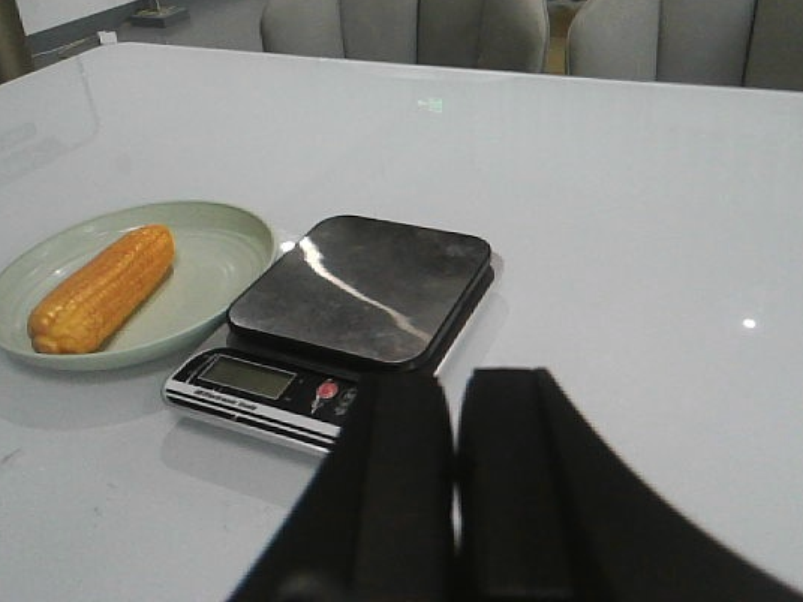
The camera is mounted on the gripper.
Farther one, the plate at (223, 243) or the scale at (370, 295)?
plate

